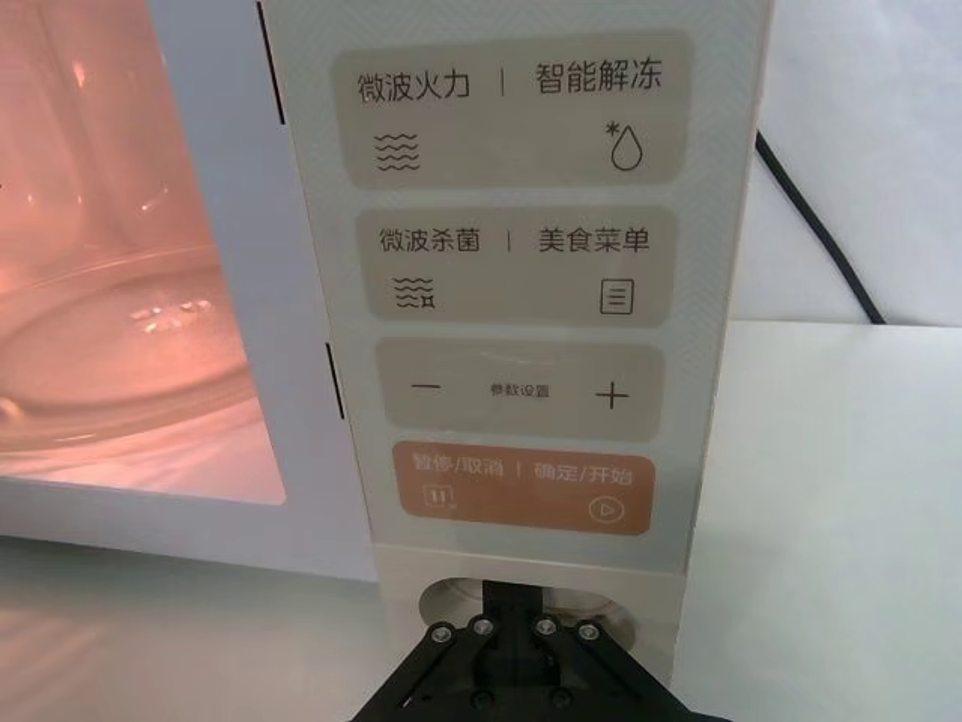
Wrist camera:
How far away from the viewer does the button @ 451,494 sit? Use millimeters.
141 mm

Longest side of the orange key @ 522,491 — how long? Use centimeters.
5.9 cm

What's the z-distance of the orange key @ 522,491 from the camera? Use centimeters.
13.6 cm

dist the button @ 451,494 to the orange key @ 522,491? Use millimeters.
17 mm

